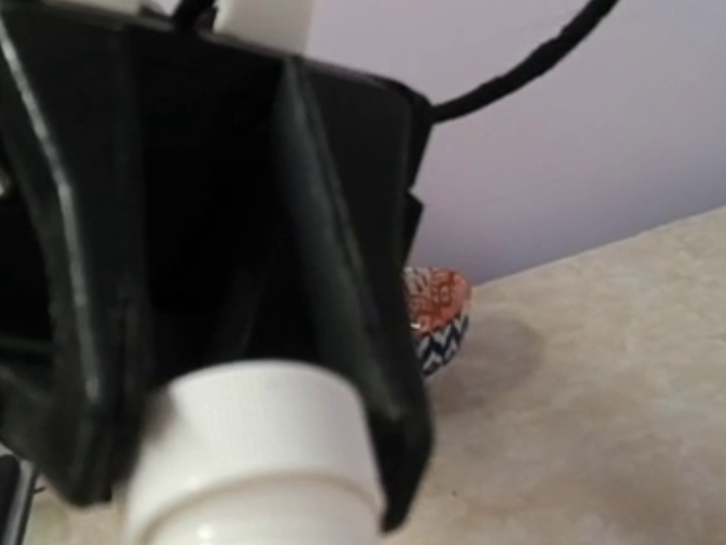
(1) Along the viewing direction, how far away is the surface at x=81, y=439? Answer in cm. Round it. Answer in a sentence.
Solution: Its depth is about 10cm.
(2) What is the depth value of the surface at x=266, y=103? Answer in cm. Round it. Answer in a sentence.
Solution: That's 16cm.
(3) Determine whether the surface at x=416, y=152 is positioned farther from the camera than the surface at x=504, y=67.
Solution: Nope
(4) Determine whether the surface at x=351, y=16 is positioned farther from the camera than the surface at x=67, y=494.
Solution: Yep
